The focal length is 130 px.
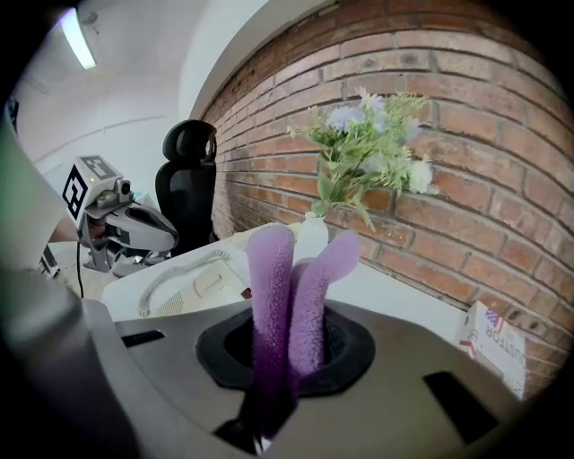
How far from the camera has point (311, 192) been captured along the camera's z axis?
0.365 metres

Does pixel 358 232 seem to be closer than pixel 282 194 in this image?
Yes

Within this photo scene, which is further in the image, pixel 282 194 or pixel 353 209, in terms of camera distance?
pixel 282 194

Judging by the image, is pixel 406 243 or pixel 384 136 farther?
pixel 406 243

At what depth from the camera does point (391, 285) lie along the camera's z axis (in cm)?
24.0

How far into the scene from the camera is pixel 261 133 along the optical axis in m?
0.434

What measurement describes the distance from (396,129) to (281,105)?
386 mm

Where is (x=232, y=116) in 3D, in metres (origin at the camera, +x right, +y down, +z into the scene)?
(-0.289, -0.574, 0.544)

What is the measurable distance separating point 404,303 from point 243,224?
2.583ft

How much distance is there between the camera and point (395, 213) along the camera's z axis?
23.0cm

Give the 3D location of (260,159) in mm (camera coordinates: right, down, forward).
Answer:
(-111, -271, 481)

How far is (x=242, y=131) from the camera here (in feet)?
1.692

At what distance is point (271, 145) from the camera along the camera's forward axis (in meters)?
0.419

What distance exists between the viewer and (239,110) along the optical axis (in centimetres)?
48.8

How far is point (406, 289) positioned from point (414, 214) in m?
0.160

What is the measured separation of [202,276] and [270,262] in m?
0.177

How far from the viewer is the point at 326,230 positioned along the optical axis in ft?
0.797

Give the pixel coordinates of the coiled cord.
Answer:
(178,269)
